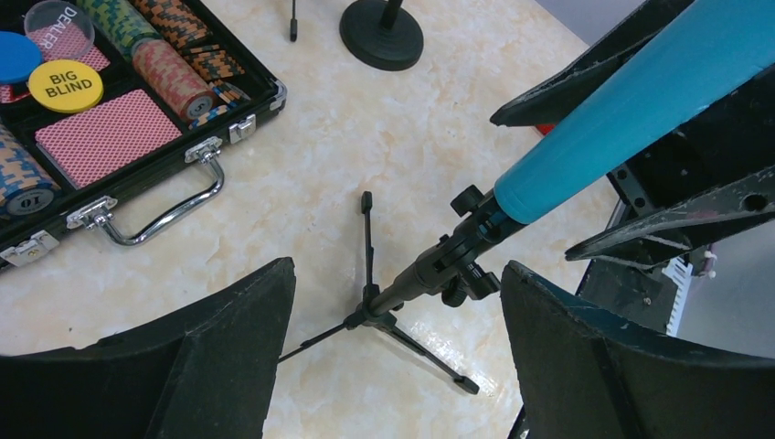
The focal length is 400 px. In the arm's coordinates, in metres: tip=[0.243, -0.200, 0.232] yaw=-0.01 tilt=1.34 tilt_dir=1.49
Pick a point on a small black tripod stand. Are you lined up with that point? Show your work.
Small black tripod stand: at (362, 317)
Going straight down, the gripper lands at: (321, 352)
Error right in the image ≈ 0.026 m
Error up in the image ≈ 0.022 m
Image right, in the arm's axes = (cos(yaw), sin(yaw)) = (cos(-0.01), sin(-0.01)) = (1.000, -0.010)
Image up, in the arm's axes = (-sin(yaw), cos(yaw)) = (0.010, 1.000)
Move = error right × image right + error up × image up = 0.026 × (1.000, -0.010) + 0.022 × (0.010, 1.000) = (0.026, 0.022) m
Goal = tip + move = (0.243, -0.200) + (0.026, 0.022) = (0.269, -0.178) m
Distance to move = √(0.026² + 0.022²) = 0.034 m
Lined up (within 0.02 m)? 0.034 ≥ 0.02, so no
